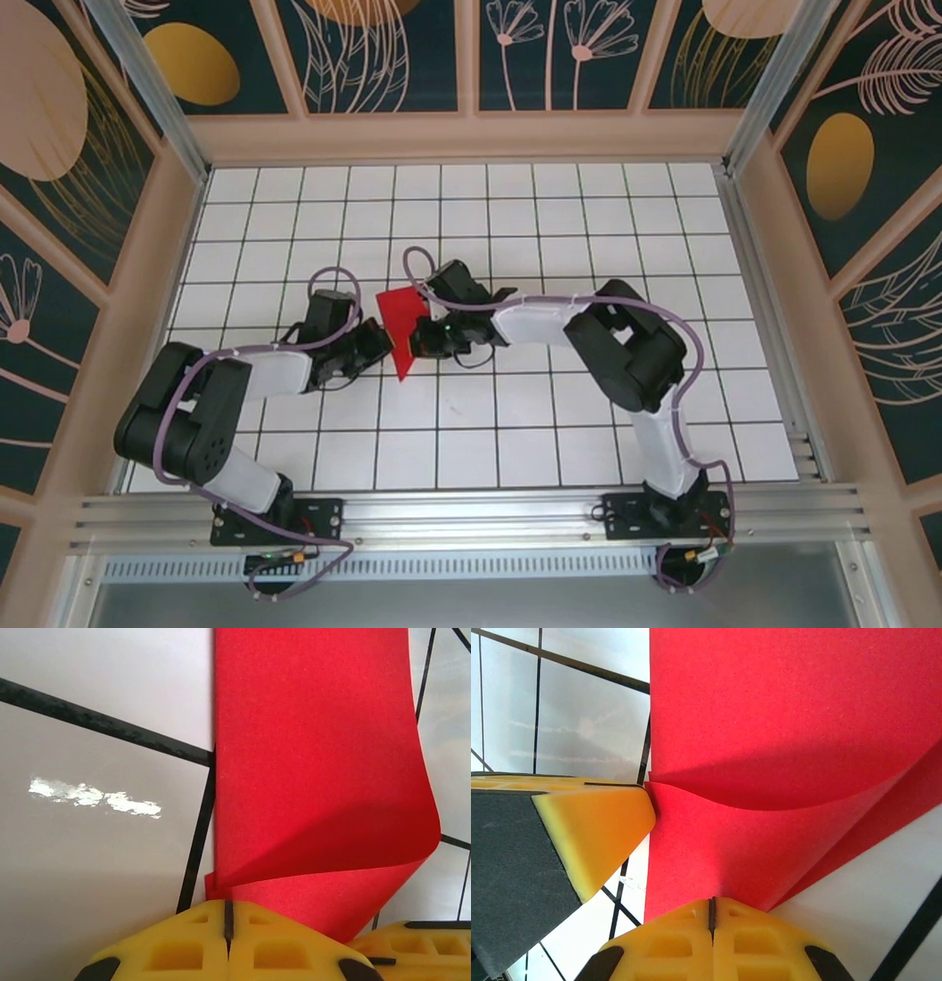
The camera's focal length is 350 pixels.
**For alignment with the paper at (315,735), what lateral step should the arm take?**
right 2.7 centimeters

**Ignoring left-right and up-down, how far ahead of the fingers along the gripper's axis is the paper at (315,735)?**
3.9 centimeters

**Need the vertical delta between the gripper's pointing axis and the paper at (315,735) in gripper coordinates.**
up 3.8 centimeters

